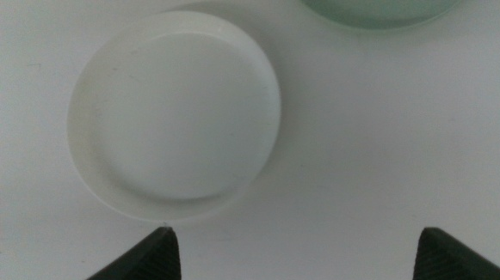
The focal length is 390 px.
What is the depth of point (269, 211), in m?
0.32
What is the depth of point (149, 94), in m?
0.35
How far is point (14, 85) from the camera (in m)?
0.37
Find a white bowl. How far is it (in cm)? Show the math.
Position in the image: (176, 112)
Edge pixels: (108, 206), (240, 28)
Size in the image = √((240 - 108)² + (206 - 28)²) = 222 px
Actual size ≈ 19.5 cm
Distance from the camera = focal length · actual size / size in the image = 390 · 19.5 / 222 = 34.3 cm
